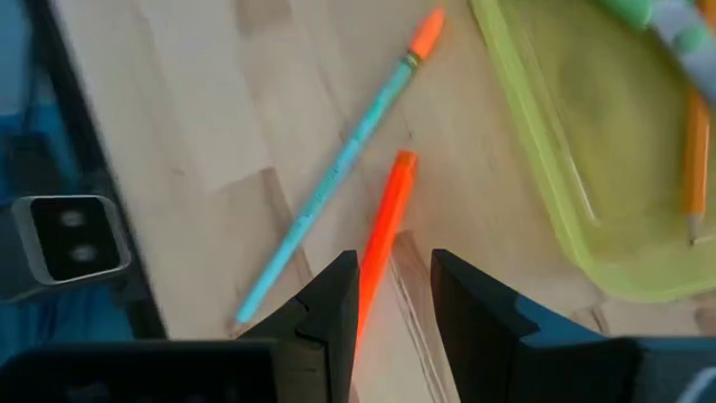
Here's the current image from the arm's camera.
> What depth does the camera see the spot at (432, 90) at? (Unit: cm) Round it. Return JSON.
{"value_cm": 18}
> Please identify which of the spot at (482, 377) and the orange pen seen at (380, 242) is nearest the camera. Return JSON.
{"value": "spot at (482, 377)"}
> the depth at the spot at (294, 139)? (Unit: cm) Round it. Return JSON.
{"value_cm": 19}
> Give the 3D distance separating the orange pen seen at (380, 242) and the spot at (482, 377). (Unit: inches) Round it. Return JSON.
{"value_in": 4}
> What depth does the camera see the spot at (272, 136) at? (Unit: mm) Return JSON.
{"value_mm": 192}
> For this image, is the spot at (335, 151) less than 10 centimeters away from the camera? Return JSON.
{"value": false}
